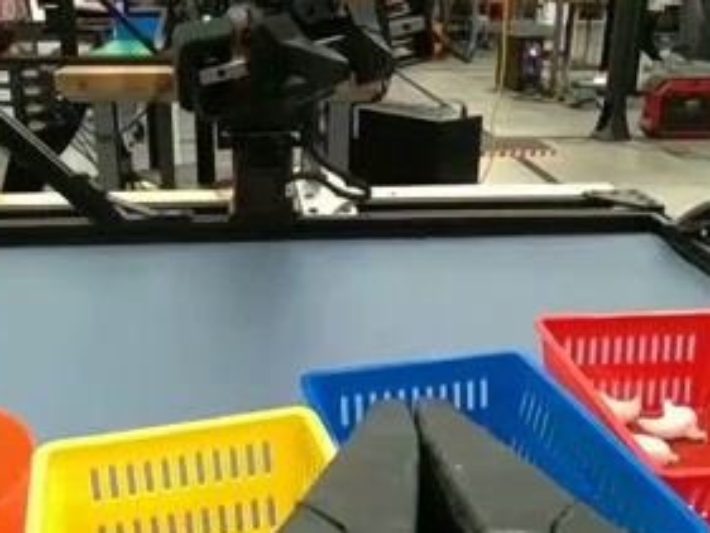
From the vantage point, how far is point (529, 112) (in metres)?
4.36

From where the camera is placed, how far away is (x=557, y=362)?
41.2 cm

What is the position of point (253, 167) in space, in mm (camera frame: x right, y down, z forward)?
(-91, -87, 739)

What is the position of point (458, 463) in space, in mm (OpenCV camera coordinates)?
(11, 20, 84)

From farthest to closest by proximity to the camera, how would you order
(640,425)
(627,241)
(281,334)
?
1. (627,241)
2. (281,334)
3. (640,425)

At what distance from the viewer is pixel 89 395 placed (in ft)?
1.54

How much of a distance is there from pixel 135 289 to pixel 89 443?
0.34 metres

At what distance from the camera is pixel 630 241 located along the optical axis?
0.77 m

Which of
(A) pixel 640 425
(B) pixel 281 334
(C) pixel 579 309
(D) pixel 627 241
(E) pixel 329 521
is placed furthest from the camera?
(D) pixel 627 241

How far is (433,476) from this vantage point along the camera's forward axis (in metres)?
0.08

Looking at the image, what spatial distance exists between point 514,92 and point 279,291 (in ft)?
13.77

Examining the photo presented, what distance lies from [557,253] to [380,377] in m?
0.39

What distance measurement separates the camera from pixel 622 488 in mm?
311

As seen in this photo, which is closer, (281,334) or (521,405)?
(521,405)

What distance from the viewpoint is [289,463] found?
338mm

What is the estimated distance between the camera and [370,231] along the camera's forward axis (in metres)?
0.78

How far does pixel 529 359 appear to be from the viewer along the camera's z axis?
1.280 feet

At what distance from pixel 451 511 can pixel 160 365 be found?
17.82 inches

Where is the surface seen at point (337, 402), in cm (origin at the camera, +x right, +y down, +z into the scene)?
(-0.8, 6.4, 37.9)

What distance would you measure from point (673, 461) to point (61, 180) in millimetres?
587

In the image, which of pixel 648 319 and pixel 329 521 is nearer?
pixel 329 521

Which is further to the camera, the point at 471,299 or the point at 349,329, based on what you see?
the point at 471,299

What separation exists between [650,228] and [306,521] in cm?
77.8
